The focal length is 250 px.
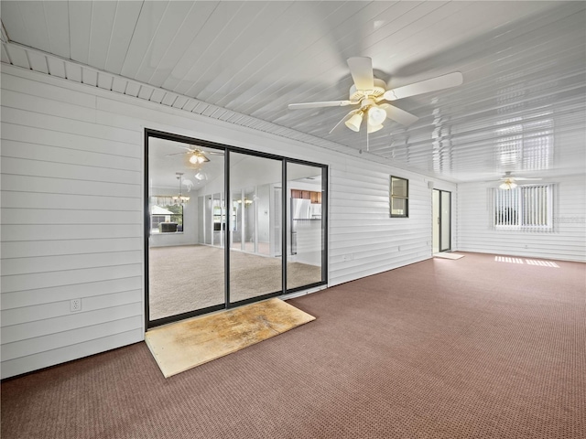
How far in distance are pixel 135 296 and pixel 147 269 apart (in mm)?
302

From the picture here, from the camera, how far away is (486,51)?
1999 mm

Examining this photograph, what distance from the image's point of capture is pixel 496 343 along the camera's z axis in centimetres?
266

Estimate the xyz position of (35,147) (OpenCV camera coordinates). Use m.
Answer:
(-2.29, -0.64, 2.24)

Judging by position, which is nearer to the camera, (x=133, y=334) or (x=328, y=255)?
(x=133, y=334)

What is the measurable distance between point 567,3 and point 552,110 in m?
2.13

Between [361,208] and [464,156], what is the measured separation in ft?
8.21

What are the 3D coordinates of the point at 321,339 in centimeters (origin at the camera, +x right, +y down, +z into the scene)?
(32, 132, 275)

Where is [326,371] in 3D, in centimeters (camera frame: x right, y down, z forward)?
(29, 132, 219)

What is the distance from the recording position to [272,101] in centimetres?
296

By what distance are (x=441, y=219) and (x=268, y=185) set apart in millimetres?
6558

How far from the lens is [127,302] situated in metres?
2.64

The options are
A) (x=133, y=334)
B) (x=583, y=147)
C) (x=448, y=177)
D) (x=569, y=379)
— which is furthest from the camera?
(x=448, y=177)

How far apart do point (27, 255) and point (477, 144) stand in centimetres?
630

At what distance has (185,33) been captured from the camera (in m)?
1.85

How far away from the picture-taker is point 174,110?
300 cm

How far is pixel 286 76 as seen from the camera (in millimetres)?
2408

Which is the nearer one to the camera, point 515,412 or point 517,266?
point 515,412

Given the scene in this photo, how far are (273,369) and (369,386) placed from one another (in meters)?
0.82

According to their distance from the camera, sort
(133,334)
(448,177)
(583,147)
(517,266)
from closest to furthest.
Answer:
(133,334)
(583,147)
(517,266)
(448,177)

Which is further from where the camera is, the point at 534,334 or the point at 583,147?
the point at 583,147

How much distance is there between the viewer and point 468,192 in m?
9.56

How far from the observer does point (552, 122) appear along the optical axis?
3447 millimetres
